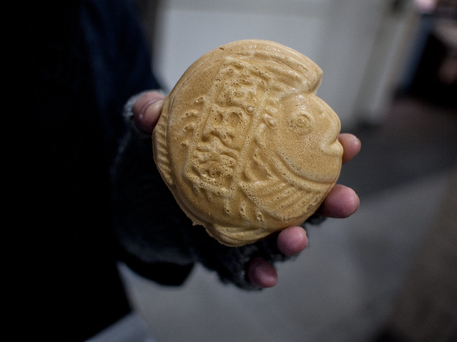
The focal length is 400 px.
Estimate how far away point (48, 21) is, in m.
0.220
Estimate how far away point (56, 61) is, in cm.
22.1
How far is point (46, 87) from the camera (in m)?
0.219
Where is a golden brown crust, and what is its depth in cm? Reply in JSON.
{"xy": [247, 142], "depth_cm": 18.5}
